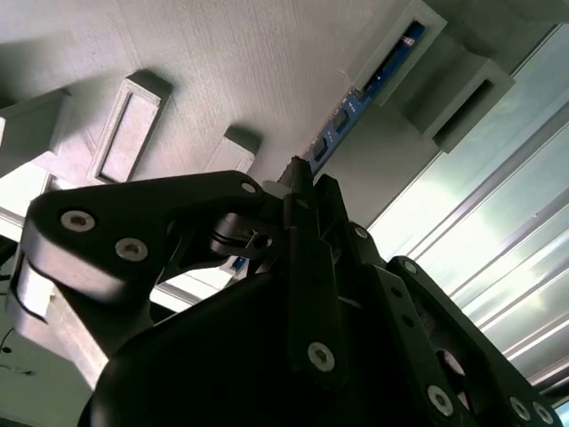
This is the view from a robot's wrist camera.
Question: How far is the grey holder plate seen at (132, 129) from the point at (360, 100), in inches? Return JSON.
Answer: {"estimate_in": 4.0}

Question: From where this photo was taken, how far away is the point at (304, 282), in inches? Return JSON.
Answer: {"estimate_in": 3.3}

Question: Of the grey holder plate seen at (132, 129) and the point at (468, 191), which is a longer way from the camera? Return JSON.
Answer: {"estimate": "point at (468, 191)"}

